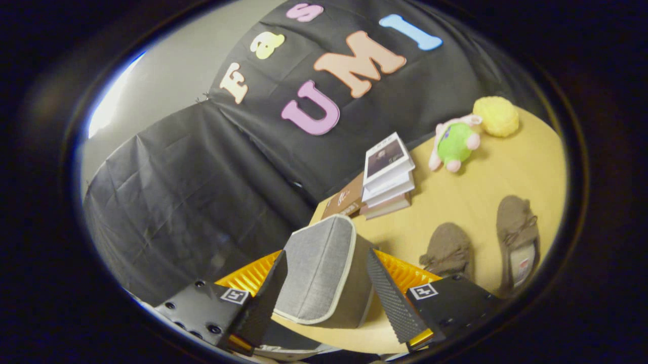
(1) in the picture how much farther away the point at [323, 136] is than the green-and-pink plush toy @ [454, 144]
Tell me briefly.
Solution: Something like 613 mm.
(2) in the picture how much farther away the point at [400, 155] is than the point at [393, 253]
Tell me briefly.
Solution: Something like 96 mm.
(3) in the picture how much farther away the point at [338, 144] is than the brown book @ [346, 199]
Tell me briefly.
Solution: Something like 311 mm.
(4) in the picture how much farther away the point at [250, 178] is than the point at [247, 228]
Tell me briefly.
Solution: Something like 190 mm.
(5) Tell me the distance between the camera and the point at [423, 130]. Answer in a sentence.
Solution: I'd estimate 699 mm.
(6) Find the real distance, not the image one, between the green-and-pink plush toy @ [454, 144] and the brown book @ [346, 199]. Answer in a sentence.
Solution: That's roughly 447 mm.
